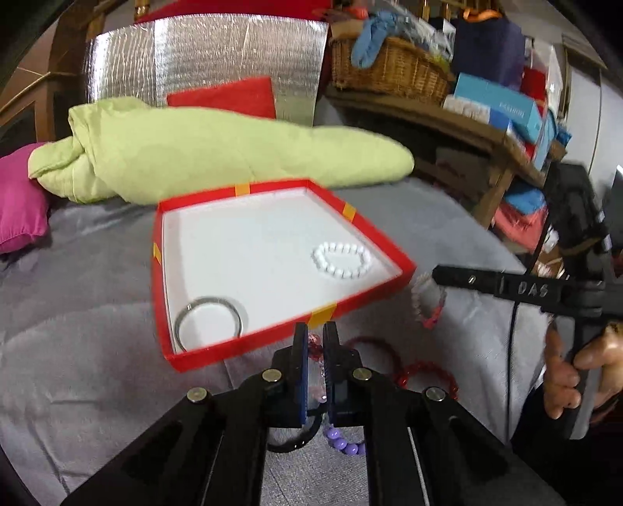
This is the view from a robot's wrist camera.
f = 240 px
How far is pixel x=131, y=205 from me, looking through this camera? Roughly is fine.
Pixel x=131, y=205 appears at a camera distance of 13 inches.
What's the camera depth reading for pixel x=374, y=386? Roughly is fine.
Along the camera's viewing axis, pixel x=374, y=386 is 3 inches out.
In terms of distance to the camera, which is greater: pixel x=293, y=313 or pixel x=417, y=390?
Between pixel x=417, y=390 and pixel x=293, y=313, the one that lies farther from the camera is pixel x=293, y=313.
Depth estimate for pixel x=220, y=389, please. Roughly is fine.
Seen from the camera, pixel x=220, y=389 lies at a depth of 6 inches.
Along the viewing direction, how far away is pixel x=133, y=301? Roughly is fine.
The depth at pixel x=133, y=301 is 8 inches.
Estimate depth: pixel x=431, y=134. Roughly is fine.
The camera is separated from pixel x=431, y=134 by 32 inches.
